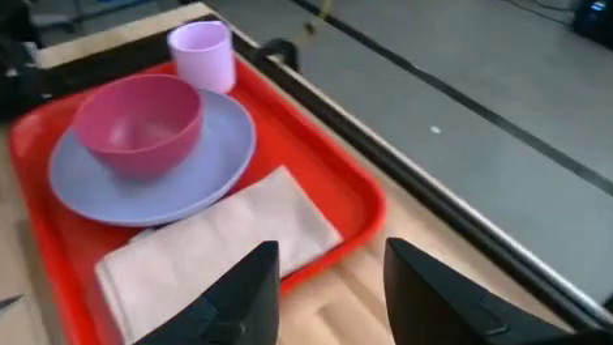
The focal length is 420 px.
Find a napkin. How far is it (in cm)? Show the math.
Location: (155, 275)
Opposite edges: (109, 306), (313, 205)
Size in pixels = √((313 - 109)² + (306 - 205)²) = 228 px
Physical size ≈ 22.8 cm
Distance from the camera = focal length × physical size / size in pixels = 420 × 22.8 / 228 = 42.0 cm
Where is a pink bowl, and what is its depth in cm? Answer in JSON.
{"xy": [138, 119], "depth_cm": 54.7}
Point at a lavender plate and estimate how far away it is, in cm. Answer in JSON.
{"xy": [118, 201], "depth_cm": 49.4}
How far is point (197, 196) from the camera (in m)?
0.496
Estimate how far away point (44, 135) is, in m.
0.590
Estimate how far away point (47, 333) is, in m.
0.397
